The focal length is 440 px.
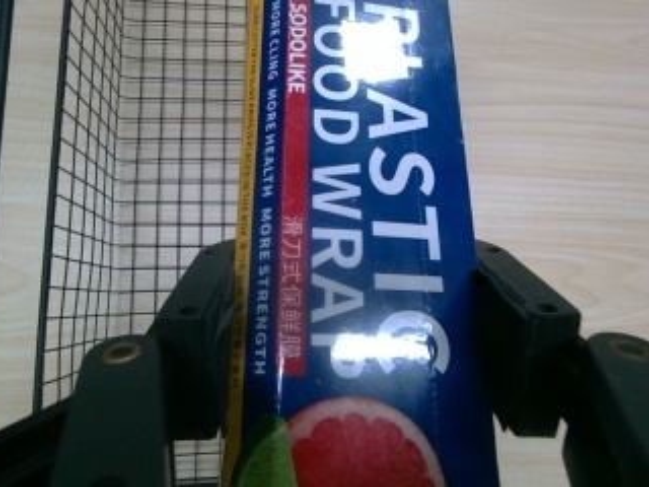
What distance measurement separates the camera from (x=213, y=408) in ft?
0.238

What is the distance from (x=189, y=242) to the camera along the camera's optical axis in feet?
0.846

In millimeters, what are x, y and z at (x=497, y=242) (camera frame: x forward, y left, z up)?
(286, -111, 1)

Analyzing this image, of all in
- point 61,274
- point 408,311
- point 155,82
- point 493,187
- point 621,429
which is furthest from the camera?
point 493,187

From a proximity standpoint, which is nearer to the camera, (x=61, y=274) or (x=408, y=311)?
(x=408, y=311)

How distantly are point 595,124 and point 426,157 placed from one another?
28.0 cm

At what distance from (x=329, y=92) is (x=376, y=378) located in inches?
2.20

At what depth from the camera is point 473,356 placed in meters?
0.082

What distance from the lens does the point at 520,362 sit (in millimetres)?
73

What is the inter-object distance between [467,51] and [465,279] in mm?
265

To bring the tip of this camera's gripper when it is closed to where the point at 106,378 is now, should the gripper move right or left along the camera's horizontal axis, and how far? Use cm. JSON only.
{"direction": "left", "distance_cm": 3.5}

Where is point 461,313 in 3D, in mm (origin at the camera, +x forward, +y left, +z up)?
(83, -26, -13)

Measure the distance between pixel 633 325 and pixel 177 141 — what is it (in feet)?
1.026

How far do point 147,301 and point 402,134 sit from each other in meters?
0.206

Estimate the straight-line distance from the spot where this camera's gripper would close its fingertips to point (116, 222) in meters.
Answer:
0.190

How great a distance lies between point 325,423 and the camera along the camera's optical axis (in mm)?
71

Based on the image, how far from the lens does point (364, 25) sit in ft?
0.319

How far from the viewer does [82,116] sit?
0.259 meters

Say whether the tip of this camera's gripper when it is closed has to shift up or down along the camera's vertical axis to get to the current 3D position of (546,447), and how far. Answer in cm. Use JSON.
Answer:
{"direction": "down", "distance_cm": 11.7}

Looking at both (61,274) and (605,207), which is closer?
(61,274)

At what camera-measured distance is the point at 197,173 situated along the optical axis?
0.264 m

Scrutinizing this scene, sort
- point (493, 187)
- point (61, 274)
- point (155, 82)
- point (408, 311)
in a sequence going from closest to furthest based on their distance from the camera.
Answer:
point (408, 311)
point (61, 274)
point (155, 82)
point (493, 187)

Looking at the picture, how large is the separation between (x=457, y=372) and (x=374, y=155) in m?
0.043

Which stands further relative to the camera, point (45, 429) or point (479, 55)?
point (479, 55)

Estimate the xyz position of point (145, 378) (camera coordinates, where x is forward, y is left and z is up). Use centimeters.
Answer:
(6.0, 2.5, -1.9)

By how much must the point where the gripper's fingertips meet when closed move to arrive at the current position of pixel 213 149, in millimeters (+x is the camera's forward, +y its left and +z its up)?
(153, 73, 65)

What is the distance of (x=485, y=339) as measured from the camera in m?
0.083
